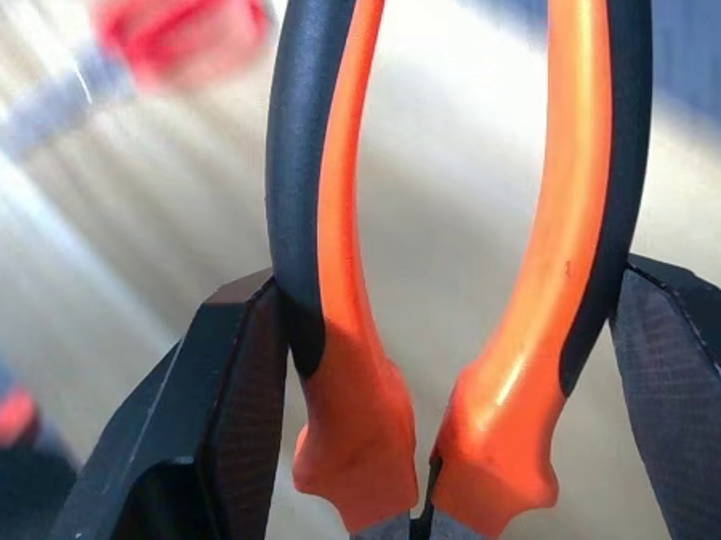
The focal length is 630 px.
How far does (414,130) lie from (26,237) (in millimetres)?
177

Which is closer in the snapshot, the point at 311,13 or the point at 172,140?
the point at 311,13

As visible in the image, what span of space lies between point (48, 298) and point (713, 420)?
25.7cm

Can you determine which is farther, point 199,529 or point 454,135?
point 454,135

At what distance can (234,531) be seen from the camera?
71 millimetres

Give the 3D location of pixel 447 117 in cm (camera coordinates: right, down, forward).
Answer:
(4.1, -7.1, 29.3)

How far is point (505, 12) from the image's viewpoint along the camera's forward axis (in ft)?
1.03

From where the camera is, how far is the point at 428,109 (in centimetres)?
29.5

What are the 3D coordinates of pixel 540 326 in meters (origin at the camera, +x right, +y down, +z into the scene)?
(0.024, 0.008, 0.085)

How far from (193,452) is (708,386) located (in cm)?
5.6

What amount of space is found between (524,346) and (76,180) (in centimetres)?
25.7

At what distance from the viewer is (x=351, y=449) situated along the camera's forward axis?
9.3 centimetres

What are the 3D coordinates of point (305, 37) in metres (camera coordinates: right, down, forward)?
(-0.007, -0.030, 0.081)

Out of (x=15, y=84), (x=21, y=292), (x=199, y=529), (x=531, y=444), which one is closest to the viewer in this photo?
(x=199, y=529)

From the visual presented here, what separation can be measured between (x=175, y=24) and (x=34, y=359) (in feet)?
0.59

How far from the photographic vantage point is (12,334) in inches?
10.33

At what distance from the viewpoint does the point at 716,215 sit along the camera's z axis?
0.876 ft

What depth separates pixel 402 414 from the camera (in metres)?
0.09

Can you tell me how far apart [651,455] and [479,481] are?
0.02 m

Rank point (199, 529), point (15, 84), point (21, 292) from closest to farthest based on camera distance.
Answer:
point (199, 529), point (21, 292), point (15, 84)

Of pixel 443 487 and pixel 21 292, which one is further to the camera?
pixel 21 292

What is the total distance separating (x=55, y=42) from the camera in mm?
325

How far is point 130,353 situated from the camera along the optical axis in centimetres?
25.3
